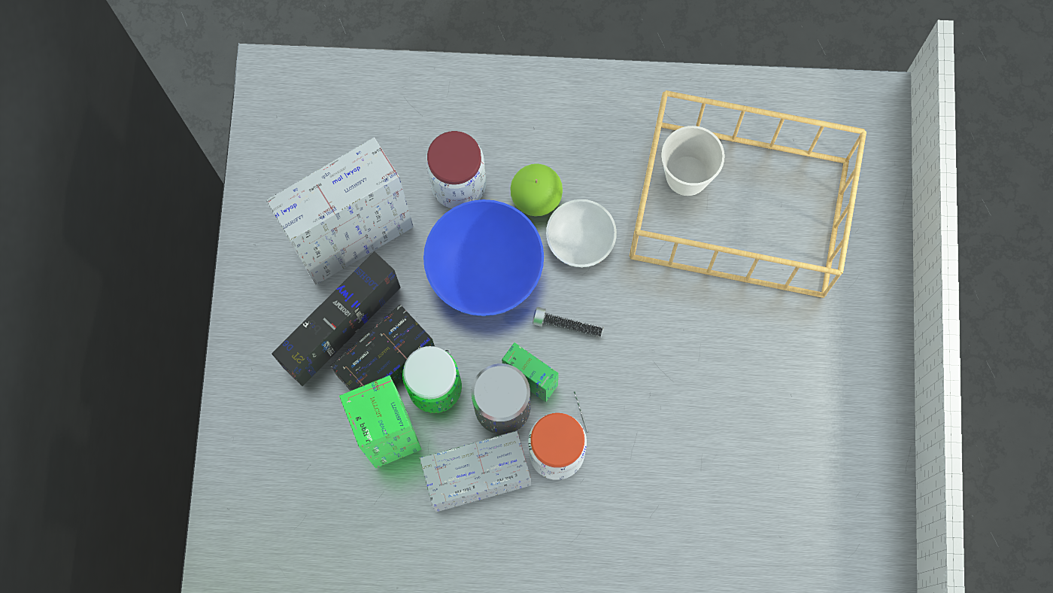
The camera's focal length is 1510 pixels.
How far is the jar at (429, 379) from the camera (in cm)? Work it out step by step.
Actual size ≈ 6.9 cm
Edge pixels: (406, 388), (458, 370)
Apparent size = √((458 − 406)² + (388 − 370)²) = 55 px
Depth = focal length × actual size ÷ apparent size = 1510 × 6.9 ÷ 55 = 189.4 cm
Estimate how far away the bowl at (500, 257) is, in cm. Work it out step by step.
Actual size ≈ 15.9 cm
Edge pixels: (423, 257), (543, 257)
Apparent size = 543 − 423 = 120 px
Depth = focal length × actual size ÷ apparent size = 1510 × 15.9 ÷ 120 = 200.1 cm
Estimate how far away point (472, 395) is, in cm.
188.9
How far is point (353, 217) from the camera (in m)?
1.887
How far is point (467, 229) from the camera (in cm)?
203.6
